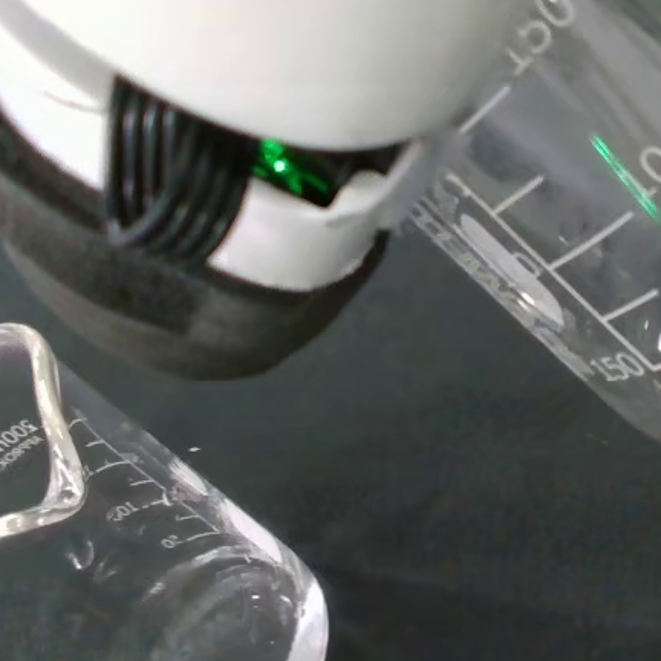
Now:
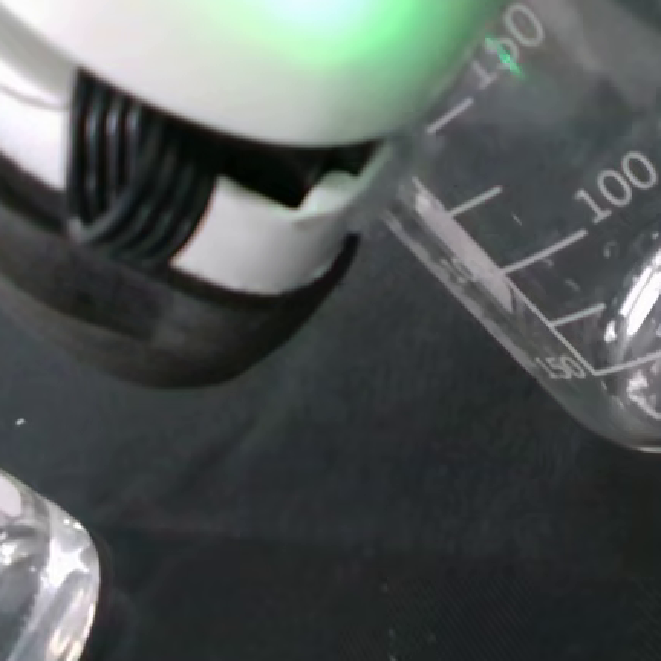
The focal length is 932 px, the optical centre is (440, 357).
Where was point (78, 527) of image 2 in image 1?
[303, 564]
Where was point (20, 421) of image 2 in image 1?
[195, 449]
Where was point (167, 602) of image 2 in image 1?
[392, 636]
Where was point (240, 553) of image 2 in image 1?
[455, 604]
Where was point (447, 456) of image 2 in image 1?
[635, 550]
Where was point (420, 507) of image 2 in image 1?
[616, 589]
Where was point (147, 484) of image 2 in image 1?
[348, 529]
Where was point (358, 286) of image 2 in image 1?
[527, 381]
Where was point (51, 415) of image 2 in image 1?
[228, 448]
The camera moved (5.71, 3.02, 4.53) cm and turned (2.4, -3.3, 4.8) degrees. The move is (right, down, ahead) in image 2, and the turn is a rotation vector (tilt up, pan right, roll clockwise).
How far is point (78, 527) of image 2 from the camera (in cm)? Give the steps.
Same point in image 1: (303, 564)
Lens distortion: small
With the camera's turn undone = (303, 564) rotated by (-2.4, 3.3, -4.8) degrees = (376, 612)
Shift in x = 376 − 78 = 298 px
Pixels from centre = 376 − 440 = -64 px
Depth = (focal length × move right − pixels from centre × move ahead) / shift = (932 × 5.71 − (-64) × 4.53) / 298 = (5321.72 − (-289.92)) / 298 = 5611.64 / 298 = 18.8 cm
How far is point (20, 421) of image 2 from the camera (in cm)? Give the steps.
Same point in image 1: (195, 449)
Lens distortion: small
With the camera's turn undone = (195, 449) rotated by (-2.4, 3.3, -4.8) degrees = (260, 505)
Shift in x = 260 − 20 = 240 px
Pixels from centre = 260 − 440 = -180 px
Depth = (focal length × move right − pixels from centre × move ahead) / shift = (932 × 5.71 − (-180) × 4.53) / 240 = (5321.72 − (-815.4)) / 240 = 6137.12 / 240 = 25.6 cm
